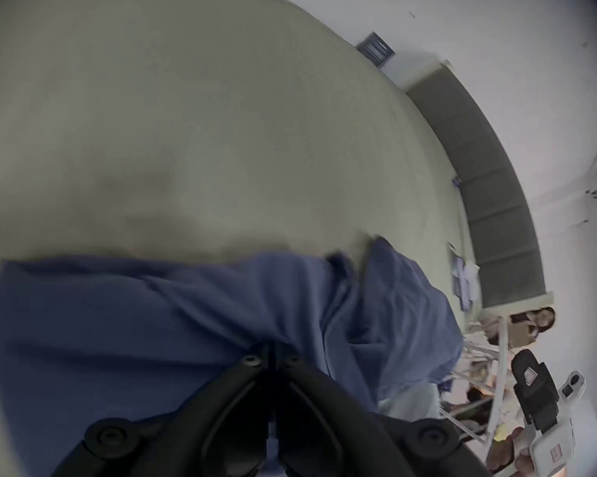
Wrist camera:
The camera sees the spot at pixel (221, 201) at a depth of 5.6 inches.
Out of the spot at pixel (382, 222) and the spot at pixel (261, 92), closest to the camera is the spot at pixel (261, 92).
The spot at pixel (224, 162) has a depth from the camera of 5.9 inches.
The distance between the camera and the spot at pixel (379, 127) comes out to 17.3 inches.
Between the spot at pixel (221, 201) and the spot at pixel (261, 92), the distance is 5.7 inches.
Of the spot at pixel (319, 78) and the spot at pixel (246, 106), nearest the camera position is the spot at pixel (246, 106).
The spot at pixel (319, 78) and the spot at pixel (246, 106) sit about 8.4 inches from each other.
